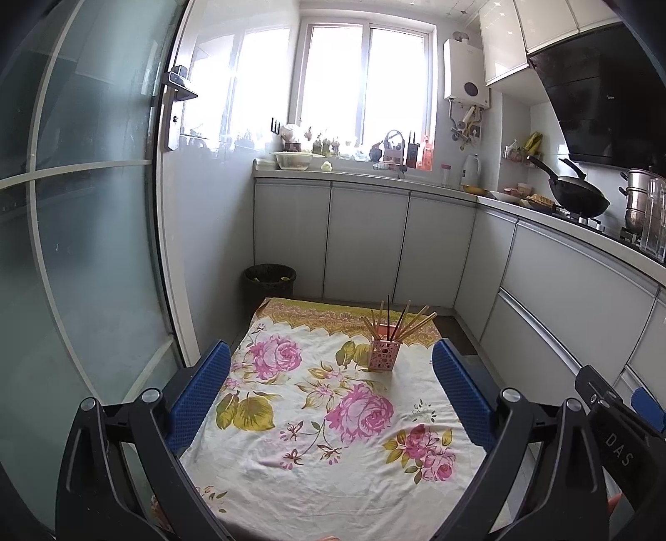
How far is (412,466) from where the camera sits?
371 mm

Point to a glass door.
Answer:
[83,250]

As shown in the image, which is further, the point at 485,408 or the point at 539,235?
the point at 539,235

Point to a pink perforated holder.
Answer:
[384,354]

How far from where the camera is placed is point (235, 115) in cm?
86.1

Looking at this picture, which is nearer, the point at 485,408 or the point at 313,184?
the point at 485,408

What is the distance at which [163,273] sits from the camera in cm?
42.6

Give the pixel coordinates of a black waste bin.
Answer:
[269,283]

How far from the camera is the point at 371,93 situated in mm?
1615

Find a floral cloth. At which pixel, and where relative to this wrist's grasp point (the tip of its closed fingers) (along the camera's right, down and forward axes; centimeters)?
(316, 450), offset (-3.1, 30.7, 27.7)

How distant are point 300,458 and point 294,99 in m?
2.109

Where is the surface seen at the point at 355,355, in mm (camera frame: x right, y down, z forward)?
(63, 234, 698)

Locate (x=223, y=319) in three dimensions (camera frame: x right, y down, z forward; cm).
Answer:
(-46.9, 20.1, 101.5)

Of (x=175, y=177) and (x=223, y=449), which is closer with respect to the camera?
(x=223, y=449)

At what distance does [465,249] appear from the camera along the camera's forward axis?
1.339 metres

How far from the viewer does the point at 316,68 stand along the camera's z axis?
5.116ft

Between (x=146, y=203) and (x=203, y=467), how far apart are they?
488mm

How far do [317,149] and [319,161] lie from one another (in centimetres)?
25.8

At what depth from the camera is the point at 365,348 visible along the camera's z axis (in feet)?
2.380

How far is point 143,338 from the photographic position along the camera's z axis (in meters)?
0.378

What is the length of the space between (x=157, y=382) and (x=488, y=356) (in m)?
1.271
